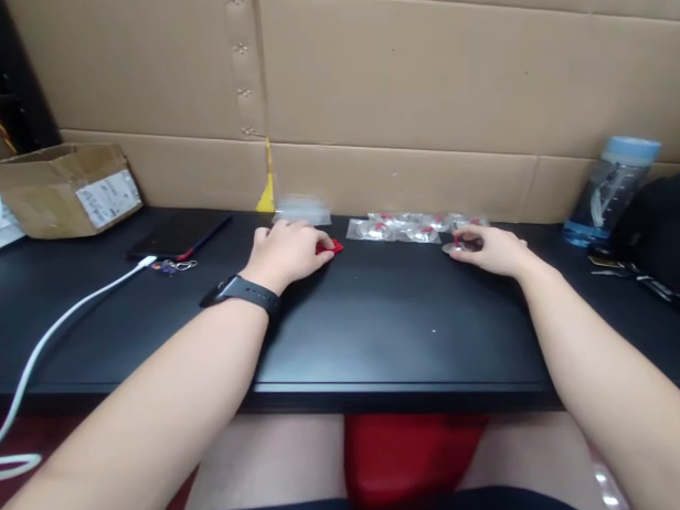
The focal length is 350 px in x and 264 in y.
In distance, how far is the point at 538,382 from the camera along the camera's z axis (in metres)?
0.363

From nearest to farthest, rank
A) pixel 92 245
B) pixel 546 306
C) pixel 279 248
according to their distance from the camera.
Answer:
1. pixel 546 306
2. pixel 279 248
3. pixel 92 245

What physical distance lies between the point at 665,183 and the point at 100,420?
79.3 centimetres

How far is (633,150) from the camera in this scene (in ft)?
1.405

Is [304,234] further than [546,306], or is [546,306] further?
[304,234]

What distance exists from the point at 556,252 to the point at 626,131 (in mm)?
300

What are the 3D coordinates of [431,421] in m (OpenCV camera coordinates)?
(0.142, 0.316, 0.573)

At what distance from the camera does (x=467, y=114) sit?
486 mm

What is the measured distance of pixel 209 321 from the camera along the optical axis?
0.343 m

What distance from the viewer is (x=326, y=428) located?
0.469 m

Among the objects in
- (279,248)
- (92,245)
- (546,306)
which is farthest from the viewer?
(92,245)

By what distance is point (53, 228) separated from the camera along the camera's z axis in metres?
0.552

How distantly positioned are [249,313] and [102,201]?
0.381 meters

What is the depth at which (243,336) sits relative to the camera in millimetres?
339

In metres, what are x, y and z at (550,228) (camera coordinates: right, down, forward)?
(0.412, -0.066, 0.621)

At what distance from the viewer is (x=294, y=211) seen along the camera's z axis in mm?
623

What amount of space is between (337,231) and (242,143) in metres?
0.247

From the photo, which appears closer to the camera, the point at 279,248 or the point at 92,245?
the point at 279,248

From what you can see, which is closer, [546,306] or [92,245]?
[546,306]

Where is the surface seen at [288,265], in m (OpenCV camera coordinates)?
(-0.053, 0.010, 0.408)

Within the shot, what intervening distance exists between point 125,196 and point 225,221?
6.21 inches

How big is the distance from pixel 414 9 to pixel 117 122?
0.496m

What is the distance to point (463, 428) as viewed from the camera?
57.7 centimetres
